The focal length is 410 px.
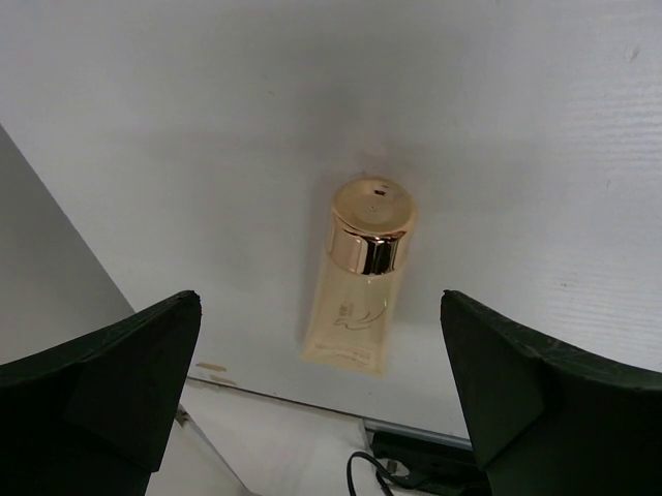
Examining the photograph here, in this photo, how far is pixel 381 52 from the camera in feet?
0.435

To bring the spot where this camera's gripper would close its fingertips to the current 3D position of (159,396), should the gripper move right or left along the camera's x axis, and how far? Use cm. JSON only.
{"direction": "left", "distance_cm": 4.5}

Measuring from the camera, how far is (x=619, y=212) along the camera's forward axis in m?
0.142

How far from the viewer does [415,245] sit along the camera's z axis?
18.1 centimetres

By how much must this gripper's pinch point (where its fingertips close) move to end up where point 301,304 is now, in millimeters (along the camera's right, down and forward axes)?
(-13, 13, 86)

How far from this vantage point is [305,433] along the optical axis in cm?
35.6

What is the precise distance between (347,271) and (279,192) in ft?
0.175

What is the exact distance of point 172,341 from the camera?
0.126 m

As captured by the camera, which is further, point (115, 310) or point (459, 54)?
point (115, 310)

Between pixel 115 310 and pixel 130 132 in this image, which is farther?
pixel 115 310

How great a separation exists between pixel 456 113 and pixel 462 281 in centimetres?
8.0

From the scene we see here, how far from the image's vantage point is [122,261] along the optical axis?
0.269m

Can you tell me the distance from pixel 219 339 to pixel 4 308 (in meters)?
0.147

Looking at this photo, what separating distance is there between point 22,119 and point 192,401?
0.931ft

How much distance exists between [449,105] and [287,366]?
215 mm

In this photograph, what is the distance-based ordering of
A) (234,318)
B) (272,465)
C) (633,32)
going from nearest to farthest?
(633,32) < (234,318) < (272,465)

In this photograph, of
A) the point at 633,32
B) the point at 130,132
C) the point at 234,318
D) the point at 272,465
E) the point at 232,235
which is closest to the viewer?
the point at 633,32

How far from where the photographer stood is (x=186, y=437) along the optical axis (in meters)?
0.458

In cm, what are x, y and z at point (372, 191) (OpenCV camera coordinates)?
(1.5, -2.4, 15.5)

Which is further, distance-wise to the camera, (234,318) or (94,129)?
(234,318)

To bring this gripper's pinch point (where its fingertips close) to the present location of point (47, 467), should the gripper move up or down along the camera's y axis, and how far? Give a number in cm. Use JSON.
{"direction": "down", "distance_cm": 2.3}

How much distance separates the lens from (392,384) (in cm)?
26.3

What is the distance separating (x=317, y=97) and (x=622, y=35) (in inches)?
3.72

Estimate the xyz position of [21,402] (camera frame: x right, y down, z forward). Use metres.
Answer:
(-0.052, 0.024, 0.066)

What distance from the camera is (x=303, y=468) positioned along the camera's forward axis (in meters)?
0.419

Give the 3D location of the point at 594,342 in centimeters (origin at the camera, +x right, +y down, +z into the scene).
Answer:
(12.0, 4.1, 18.4)

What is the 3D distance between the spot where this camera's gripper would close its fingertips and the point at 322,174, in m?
0.055
